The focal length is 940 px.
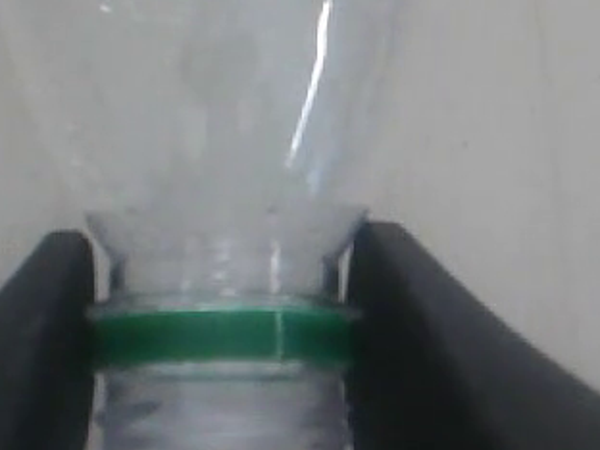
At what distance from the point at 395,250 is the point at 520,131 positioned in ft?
0.161

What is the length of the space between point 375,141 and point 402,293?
0.051m

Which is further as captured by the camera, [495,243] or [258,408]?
[495,243]

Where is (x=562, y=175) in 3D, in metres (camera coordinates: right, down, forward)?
(0.042, -0.008, 0.158)

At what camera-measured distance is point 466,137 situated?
0.159 meters

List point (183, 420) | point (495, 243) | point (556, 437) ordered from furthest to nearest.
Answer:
point (495, 243) → point (183, 420) → point (556, 437)

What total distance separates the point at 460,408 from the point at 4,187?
97 millimetres

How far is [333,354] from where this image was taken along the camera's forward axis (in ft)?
0.372

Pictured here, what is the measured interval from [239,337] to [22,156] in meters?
0.072

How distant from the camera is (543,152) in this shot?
0.521 ft

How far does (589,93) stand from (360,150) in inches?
1.55

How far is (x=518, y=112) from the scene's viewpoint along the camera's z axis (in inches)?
6.29

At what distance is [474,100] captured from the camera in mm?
160

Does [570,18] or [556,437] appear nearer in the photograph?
[556,437]

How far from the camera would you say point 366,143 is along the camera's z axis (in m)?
0.157

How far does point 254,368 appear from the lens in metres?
0.107

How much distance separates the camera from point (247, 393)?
109mm

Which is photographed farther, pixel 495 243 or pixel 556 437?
pixel 495 243

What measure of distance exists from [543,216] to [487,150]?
0.044 ft

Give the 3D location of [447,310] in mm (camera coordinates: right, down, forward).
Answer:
(16, 9, 105)

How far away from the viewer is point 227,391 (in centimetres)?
10.8

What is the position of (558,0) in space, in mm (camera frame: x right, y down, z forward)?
(44, -39, 164)

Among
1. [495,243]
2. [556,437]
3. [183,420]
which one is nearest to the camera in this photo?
[556,437]
